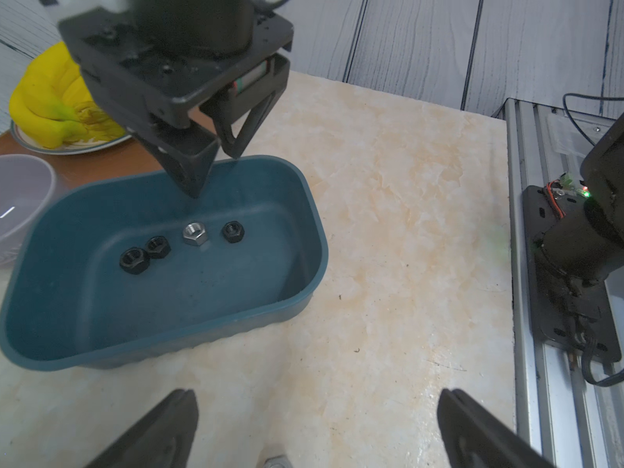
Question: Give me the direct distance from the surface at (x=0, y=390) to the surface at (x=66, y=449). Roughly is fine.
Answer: approximately 0.08m

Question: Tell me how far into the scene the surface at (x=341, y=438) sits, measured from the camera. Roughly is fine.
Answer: approximately 0.20m

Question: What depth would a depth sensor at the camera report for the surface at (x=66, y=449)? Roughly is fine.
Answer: approximately 0.18m

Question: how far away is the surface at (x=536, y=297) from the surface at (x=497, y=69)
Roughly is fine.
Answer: approximately 0.40m

